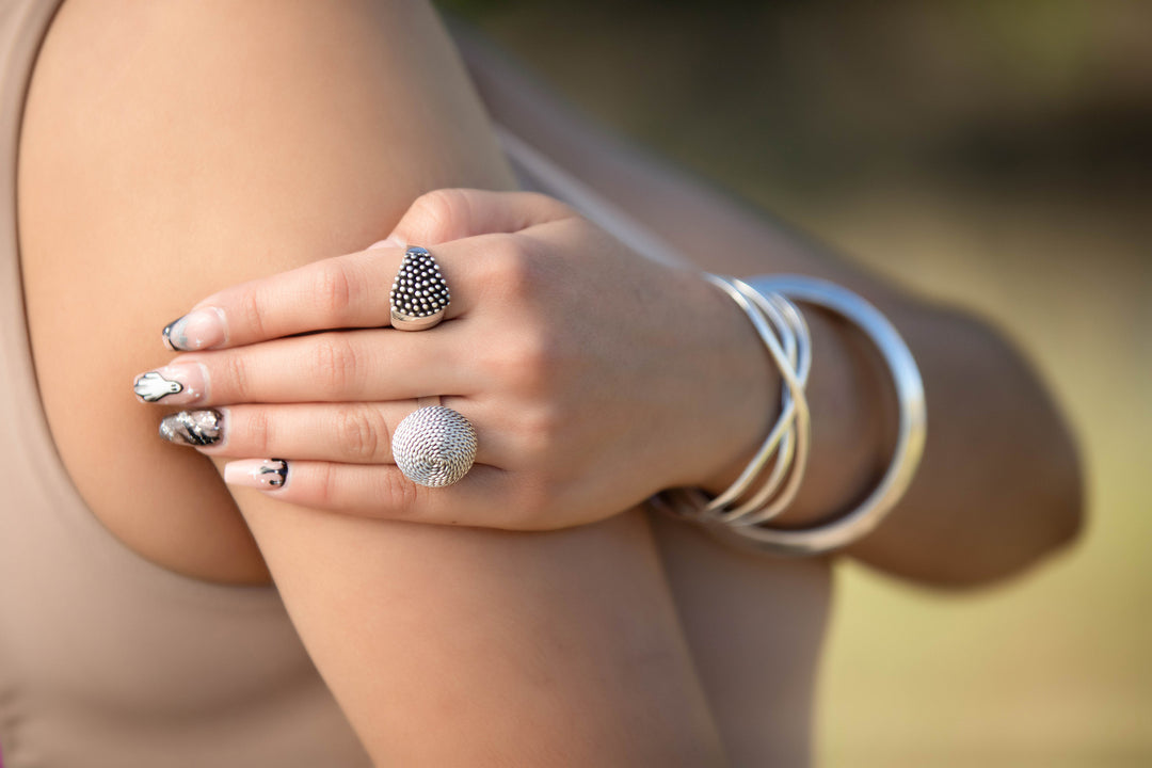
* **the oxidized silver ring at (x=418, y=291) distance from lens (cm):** 25.7
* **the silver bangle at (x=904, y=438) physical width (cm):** 8.2
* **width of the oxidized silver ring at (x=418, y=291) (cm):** 1.9
